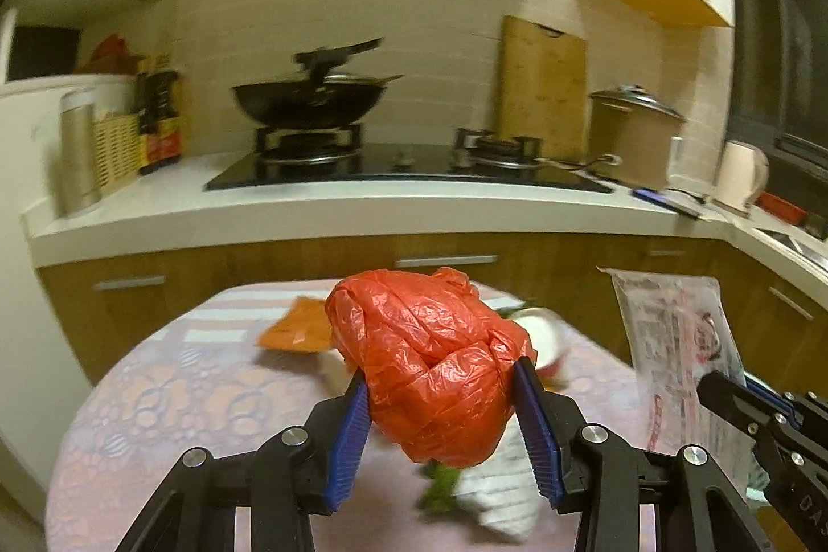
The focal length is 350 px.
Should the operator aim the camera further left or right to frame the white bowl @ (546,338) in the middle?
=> Right
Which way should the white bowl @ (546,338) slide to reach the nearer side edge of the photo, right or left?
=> Right
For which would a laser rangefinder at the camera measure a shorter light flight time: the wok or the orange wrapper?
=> The orange wrapper
